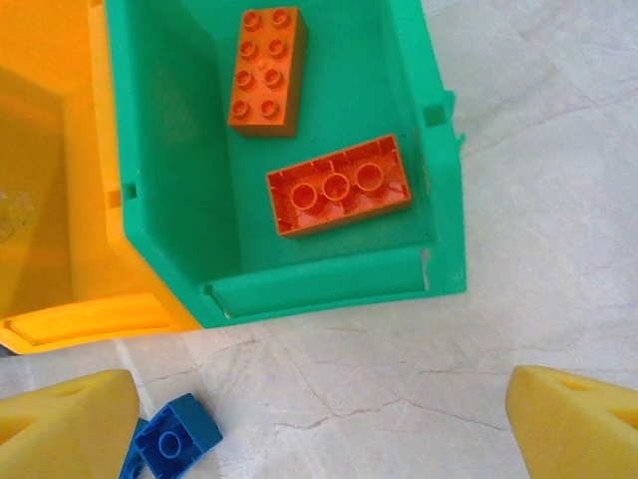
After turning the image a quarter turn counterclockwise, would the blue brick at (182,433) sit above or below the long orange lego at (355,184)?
Below.
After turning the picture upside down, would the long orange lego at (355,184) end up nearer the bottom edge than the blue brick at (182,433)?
Yes.
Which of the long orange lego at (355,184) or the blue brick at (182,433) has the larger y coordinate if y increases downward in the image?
The blue brick.
